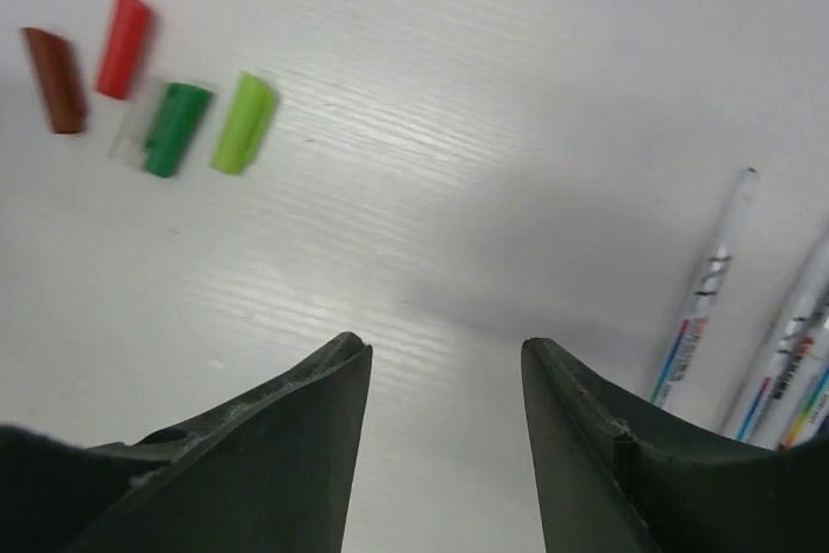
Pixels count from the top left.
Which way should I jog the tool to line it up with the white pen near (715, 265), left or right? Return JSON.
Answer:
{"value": "right"}
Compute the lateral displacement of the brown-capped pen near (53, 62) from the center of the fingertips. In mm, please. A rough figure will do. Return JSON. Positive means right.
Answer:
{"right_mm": -163}
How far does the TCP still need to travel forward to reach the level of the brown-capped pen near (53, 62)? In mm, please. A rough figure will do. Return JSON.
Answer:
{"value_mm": 121}
